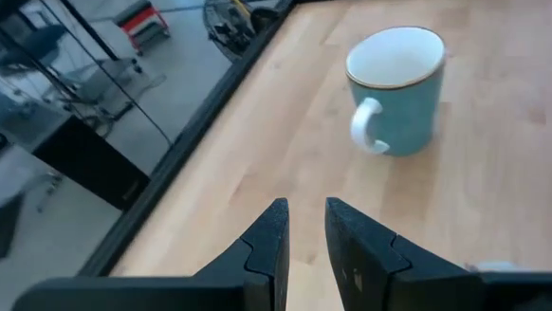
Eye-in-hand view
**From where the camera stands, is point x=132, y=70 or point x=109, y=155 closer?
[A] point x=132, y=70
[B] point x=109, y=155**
B

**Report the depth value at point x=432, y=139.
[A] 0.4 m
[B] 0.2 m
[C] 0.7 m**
A

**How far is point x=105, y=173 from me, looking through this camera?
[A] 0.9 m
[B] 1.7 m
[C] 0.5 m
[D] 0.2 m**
B

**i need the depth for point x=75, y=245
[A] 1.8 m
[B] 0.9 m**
A

